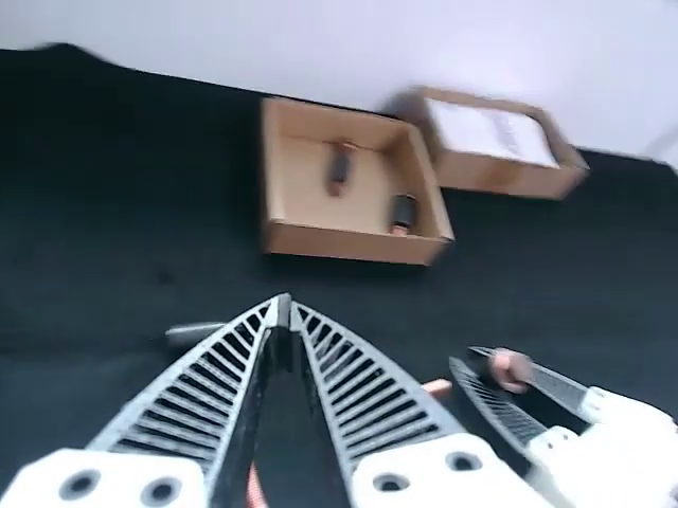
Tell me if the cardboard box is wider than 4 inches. yes
